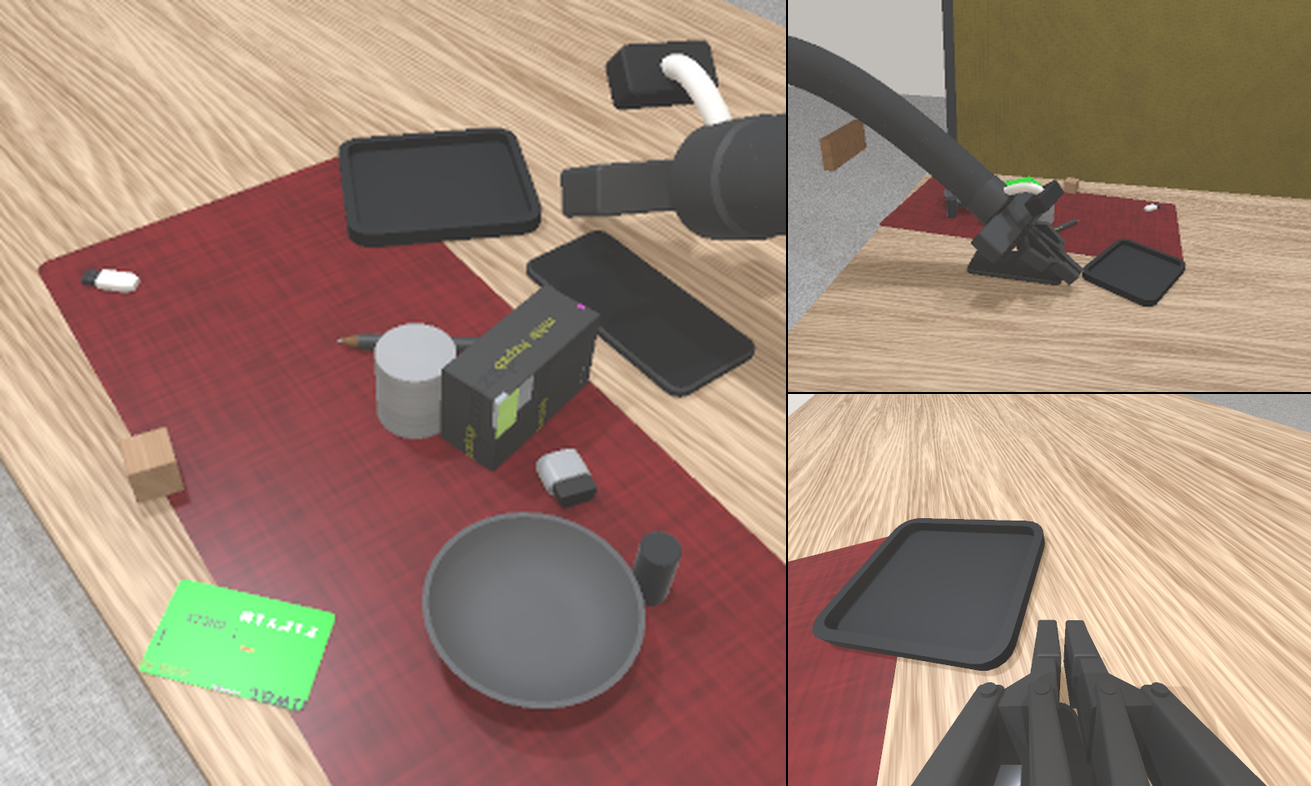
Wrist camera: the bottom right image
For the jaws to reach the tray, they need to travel 8.6 centimeters to the left, 0.7 centimeters up and 6.2 centimeters forward.
